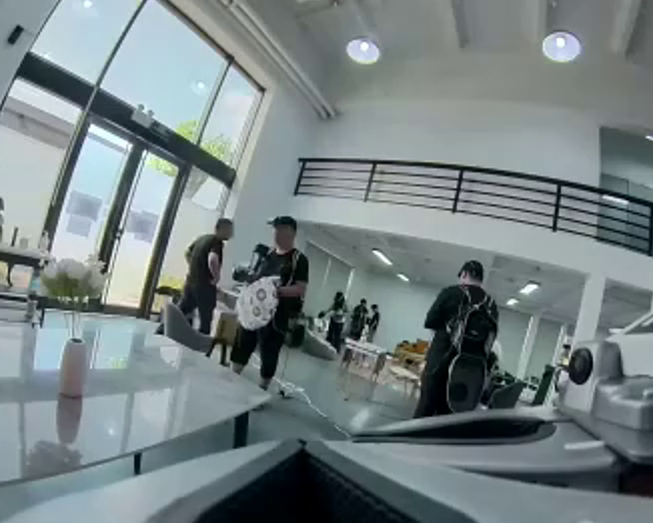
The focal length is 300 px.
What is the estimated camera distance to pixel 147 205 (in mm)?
3735

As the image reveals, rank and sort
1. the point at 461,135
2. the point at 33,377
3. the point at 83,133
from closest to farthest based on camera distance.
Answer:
the point at 33,377, the point at 83,133, the point at 461,135

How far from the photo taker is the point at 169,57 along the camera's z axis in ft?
11.517

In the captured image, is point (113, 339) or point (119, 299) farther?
point (119, 299)

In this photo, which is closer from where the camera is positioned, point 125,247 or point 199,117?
point 125,247

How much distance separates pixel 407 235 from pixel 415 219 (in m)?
0.289

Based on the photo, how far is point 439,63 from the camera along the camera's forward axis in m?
5.101

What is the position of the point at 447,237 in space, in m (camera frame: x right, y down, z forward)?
(1.842, -0.382, 4.509)

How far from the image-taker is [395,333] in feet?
21.696

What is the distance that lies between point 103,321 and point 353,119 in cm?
541.0

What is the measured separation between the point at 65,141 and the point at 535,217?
6.187m

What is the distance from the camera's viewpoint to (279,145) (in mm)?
5353

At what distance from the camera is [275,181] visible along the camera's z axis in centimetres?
542.2

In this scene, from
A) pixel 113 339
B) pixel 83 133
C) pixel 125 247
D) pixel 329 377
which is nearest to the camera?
pixel 113 339

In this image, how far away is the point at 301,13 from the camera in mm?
4681

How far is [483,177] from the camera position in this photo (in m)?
4.458

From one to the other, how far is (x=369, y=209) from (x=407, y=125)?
1707mm

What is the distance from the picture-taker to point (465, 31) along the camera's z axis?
14.495ft

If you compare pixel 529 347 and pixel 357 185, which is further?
pixel 529 347

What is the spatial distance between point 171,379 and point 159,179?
3894 mm

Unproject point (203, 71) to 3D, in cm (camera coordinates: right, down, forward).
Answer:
(-179.6, -293.2, 402.9)

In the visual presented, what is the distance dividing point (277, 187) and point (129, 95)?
290.5 cm

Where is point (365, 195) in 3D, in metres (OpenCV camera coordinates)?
(0.679, -1.148, 5.234)
